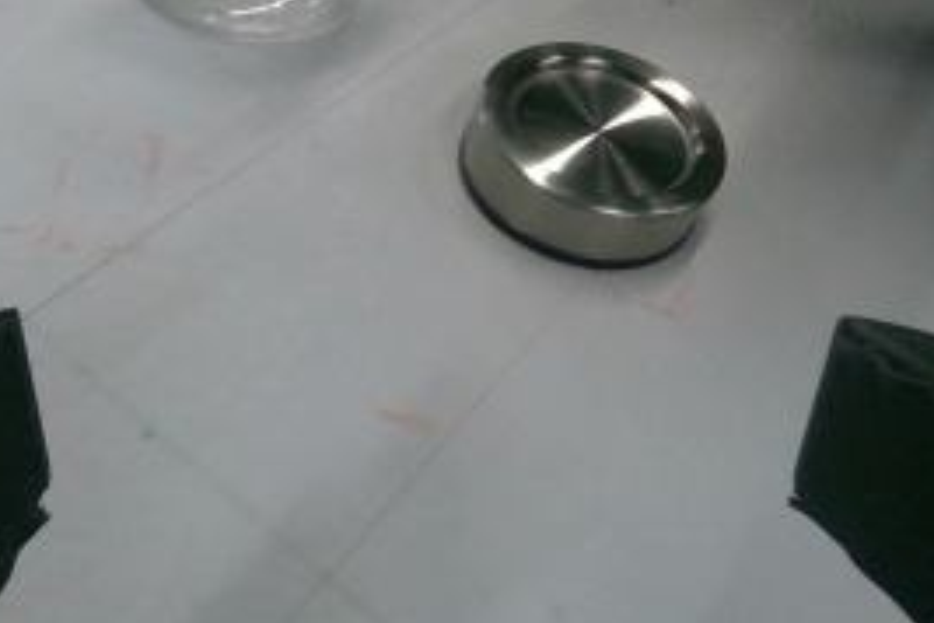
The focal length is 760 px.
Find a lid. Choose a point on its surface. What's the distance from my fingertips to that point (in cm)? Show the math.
Where the fingertips would meet: at (408, 376), depth ≈ 10.8 cm
Lid: at (592, 152), depth ≈ 21.2 cm
Forward = object depth − fingertip depth = 21.2 − 10.8 = 10.4 cm
Right of the fingertips ≈ 5.6 cm
Down from the fingertips ≈ -6.7 cm
Straight-line distance = √(forward² + right² + down²) = √(10.4² + 5.6² + (-6.7)²) = 13.6 cm
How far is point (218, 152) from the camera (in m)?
0.21
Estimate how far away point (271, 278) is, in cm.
19.3
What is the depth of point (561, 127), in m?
0.21
